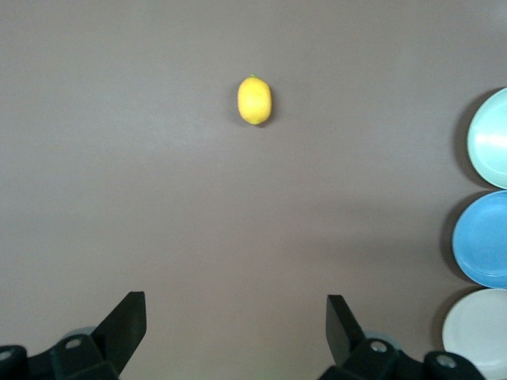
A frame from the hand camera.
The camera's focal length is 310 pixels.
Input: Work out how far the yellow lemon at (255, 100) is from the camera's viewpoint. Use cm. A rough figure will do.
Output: 55 centimetres
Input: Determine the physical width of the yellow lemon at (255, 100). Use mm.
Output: 65 millimetres
